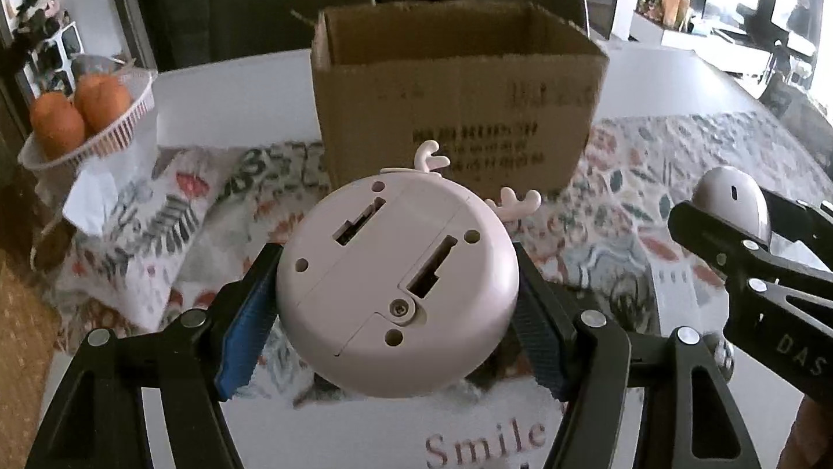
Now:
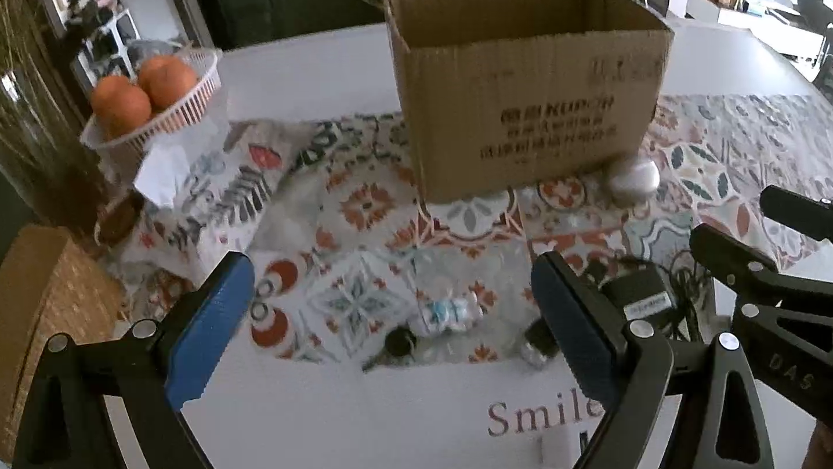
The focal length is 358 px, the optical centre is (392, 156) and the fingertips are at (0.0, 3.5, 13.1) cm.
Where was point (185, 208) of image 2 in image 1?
[113, 237]
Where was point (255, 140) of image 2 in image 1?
[183, 167]
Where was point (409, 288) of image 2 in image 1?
[336, 320]
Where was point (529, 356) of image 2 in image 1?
[464, 390]
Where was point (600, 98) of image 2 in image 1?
[522, 123]
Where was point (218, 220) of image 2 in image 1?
[146, 250]
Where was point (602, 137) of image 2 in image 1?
[527, 163]
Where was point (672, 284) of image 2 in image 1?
[612, 310]
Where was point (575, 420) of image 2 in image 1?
[516, 450]
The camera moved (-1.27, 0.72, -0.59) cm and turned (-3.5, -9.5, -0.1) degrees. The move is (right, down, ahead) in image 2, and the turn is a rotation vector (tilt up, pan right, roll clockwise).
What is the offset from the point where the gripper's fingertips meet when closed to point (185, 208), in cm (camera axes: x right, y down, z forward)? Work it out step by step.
In image 1: (113, 237)
Lens distortion: too large to triangulate
Estimated depth ≈ 27.0 cm
Right of the camera ≈ -17.9 cm
Down from the camera ≈ 4.5 cm
Offset = (right, down, depth) − fingertips = (-17.9, 4.5, 27.0) − (0.0, 3.5, 13.1) = (-17.9, 1.0, 13.9) cm
Would the fingertips close on that exact spot? no
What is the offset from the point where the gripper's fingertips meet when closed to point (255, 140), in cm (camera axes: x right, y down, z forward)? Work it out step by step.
In image 1: (183, 167)
Lens distortion: too large to triangulate
Estimated depth ≈ 33.8 cm
Right of the camera ≈ -13.6 cm
Down from the camera ≈ -1.6 cm
Offset = (right, down, depth) − fingertips = (-13.6, -1.6, 33.8) − (0.0, 3.5, 13.1) = (-13.6, -5.1, 20.7) cm
Would the fingertips close on that exact spot? no
